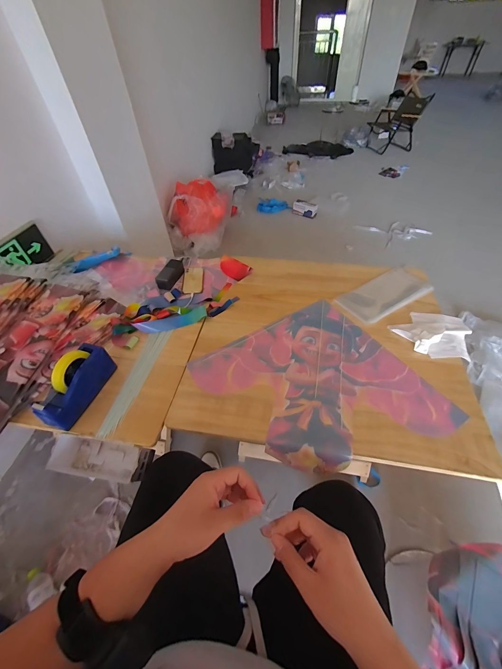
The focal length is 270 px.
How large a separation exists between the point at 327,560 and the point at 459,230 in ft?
8.352

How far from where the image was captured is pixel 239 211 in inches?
94.94

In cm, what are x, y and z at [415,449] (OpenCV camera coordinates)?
(37.5, 26.2, 62.1)

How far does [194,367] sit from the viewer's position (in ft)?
2.592

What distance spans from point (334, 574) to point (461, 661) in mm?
427

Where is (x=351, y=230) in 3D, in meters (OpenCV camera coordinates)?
(0.802, -0.833, 2.179)

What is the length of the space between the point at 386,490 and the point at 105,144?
1859 mm

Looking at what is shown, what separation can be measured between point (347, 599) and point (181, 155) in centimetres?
289.0

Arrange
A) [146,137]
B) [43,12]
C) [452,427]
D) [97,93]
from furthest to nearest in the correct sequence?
[146,137] → [97,93] → [43,12] → [452,427]

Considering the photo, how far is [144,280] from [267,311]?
50.7cm

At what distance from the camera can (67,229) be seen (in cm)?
122.8

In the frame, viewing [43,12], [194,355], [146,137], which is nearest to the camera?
[194,355]

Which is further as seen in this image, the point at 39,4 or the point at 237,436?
the point at 39,4

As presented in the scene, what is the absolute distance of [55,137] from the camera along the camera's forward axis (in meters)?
1.138

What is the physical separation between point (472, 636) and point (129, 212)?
1885 mm

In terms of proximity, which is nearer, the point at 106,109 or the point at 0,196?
the point at 0,196

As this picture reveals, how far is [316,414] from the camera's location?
2.239 ft

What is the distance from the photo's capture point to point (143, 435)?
65.7cm

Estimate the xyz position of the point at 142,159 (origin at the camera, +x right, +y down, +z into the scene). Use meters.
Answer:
(-0.580, -0.934, 1.452)

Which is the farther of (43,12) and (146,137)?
(146,137)

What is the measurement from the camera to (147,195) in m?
1.563

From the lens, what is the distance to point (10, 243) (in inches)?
39.51

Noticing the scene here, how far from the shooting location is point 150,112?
6.487 feet
